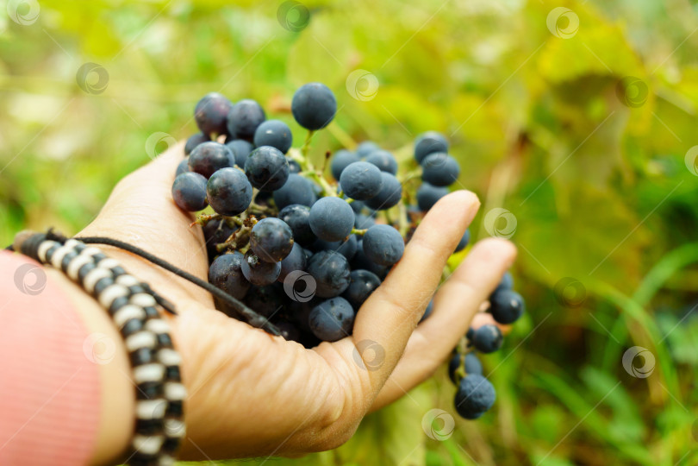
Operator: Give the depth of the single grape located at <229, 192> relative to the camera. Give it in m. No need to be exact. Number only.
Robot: 0.16
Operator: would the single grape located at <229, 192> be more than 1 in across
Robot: No.
